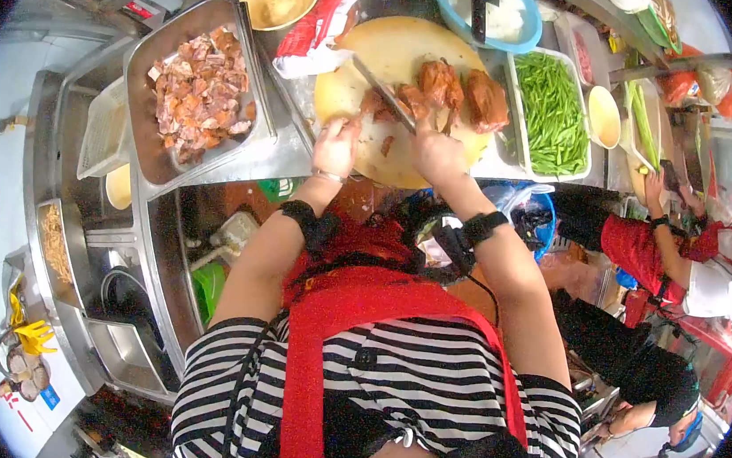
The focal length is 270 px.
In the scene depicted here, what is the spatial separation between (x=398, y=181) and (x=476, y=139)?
21.1 cm

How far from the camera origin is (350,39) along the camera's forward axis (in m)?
0.431

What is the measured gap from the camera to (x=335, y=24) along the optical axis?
367 millimetres

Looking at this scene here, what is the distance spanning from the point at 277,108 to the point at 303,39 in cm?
15.2

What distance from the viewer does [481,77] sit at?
1.392ft

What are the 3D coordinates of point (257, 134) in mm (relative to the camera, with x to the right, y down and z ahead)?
(-151, -132, 342)

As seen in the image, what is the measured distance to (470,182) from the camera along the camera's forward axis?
0.361 metres

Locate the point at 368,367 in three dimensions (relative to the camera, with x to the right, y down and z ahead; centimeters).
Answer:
(0.2, 10.5, 18.8)

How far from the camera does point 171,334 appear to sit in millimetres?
517

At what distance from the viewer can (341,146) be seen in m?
0.420

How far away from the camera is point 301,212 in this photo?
1.259ft

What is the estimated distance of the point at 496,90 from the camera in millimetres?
428

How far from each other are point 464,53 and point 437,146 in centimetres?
27.3

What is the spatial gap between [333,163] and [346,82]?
0.556ft

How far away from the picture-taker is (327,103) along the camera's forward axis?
46.1cm

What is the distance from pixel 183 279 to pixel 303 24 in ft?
2.559

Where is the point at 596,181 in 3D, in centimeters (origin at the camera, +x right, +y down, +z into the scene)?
(66.8, -13.9, 56.6)
